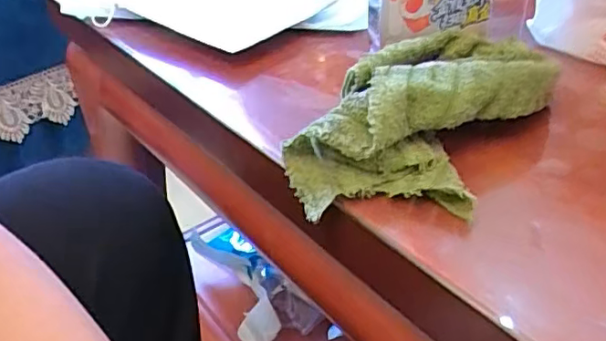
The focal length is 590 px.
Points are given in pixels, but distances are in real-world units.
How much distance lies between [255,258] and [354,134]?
0.409 m

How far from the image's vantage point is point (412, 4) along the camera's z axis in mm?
317

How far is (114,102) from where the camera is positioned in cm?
52.3

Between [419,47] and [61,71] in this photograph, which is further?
[61,71]

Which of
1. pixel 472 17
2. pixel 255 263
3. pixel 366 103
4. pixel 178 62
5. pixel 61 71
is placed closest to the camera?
pixel 366 103

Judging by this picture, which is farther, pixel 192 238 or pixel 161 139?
pixel 192 238

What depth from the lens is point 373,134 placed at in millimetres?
248

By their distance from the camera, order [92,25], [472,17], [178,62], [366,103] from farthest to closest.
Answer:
1. [92,25]
2. [178,62]
3. [472,17]
4. [366,103]

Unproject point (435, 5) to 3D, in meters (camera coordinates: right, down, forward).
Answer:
(0.072, -0.090, 0.319)

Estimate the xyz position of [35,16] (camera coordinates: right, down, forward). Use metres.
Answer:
(-0.416, -0.239, 0.909)

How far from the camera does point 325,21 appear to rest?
1.342 feet

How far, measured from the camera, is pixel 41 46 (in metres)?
0.932

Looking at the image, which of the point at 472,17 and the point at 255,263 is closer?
the point at 472,17

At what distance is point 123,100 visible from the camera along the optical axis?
503 millimetres

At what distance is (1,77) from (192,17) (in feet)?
1.675

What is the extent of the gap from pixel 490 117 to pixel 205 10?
0.369 meters

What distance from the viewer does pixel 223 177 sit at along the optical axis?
1.186 ft

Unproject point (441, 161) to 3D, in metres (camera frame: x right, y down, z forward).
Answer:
(0.062, -0.004, 0.264)

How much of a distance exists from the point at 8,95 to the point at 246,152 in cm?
78.1

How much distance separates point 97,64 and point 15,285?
1.027 ft

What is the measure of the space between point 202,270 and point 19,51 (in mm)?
492

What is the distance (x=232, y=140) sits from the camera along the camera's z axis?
1.045 feet

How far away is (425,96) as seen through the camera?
0.843 feet
